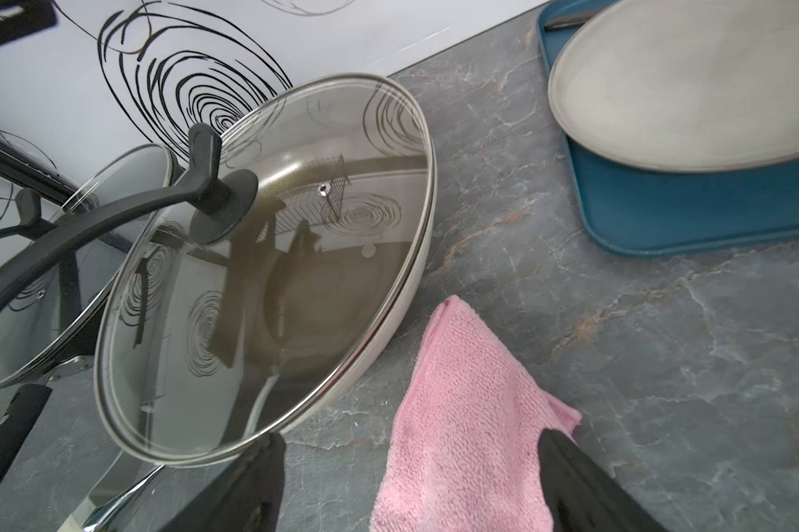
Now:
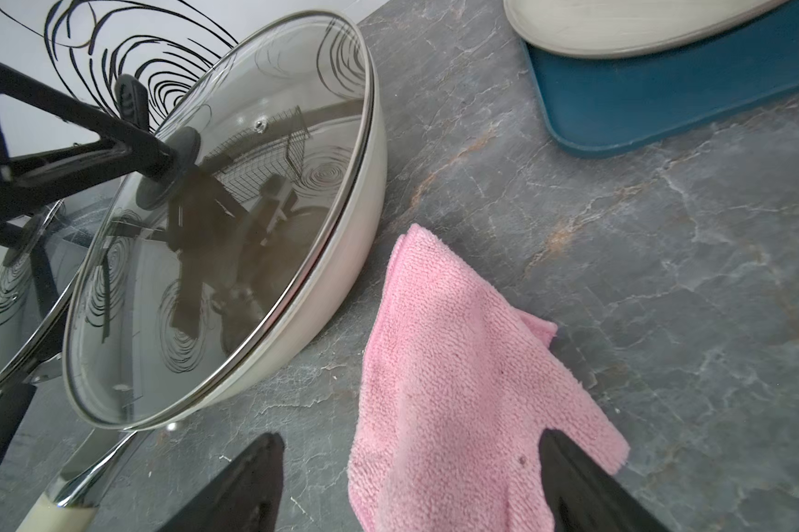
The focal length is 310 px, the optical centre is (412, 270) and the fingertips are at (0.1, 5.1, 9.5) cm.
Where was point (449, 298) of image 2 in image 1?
[485, 376]
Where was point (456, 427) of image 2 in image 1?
[485, 506]
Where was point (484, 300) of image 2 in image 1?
[517, 382]
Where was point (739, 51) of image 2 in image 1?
[759, 185]
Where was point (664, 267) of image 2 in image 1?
[683, 374]
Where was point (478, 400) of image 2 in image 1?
[506, 481]
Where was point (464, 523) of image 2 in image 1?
out of view
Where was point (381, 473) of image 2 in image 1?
out of view
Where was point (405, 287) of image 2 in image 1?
[443, 356]
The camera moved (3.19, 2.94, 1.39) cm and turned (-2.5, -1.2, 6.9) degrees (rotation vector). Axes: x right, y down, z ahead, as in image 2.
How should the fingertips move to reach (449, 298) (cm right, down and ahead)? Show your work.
Match in image 1: (485, 376)
Lens distortion: small, but non-square pixels can throw off triangulation
Estimated depth ≈ 16.6 cm
Right of the camera = (x - centre x) × depth / focal length = (449 - 412) × 16.6 / 310 = 2.0 cm
Down from the camera = (y - centre y) × depth / focal length = (298 - 270) × 16.6 / 310 = 1.5 cm
From the fingertips = (right, down, depth) - fingertips = (2.0, 1.5, 16.6) - (0.1, 5.1, 9.5) = (1.9, -3.6, 7.1) cm
Would the fingertips close on that exact spot? no
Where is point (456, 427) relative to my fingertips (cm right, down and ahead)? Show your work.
Match in image 1: (485, 506)
Lens distortion: small
Without the rotation = (485, 506) rotated by (2.5, 1.2, -6.9) degrees = (516, 476)
Parallax in x = 516 - 456 = 60 px
Pixels from centre = 516 - 412 = 104 px
Depth = (focal length × move right - pixels from centre × move ahead) / parallax = (310 × 3.19 - 104 × 1.39) / 60 = (988.9 - 144.56) / 60 = 844.34 / 60 = 14.1 cm
Right of the camera ≈ 2.0 cm
Down from the camera ≈ 6.7 cm
From the fingertips = (right, down, depth) - fingertips = (2.0, 6.7, 14.1) - (0.1, 5.1, 9.5) = (1.9, 1.6, 4.6) cm
Would the fingertips close on that exact spot? no
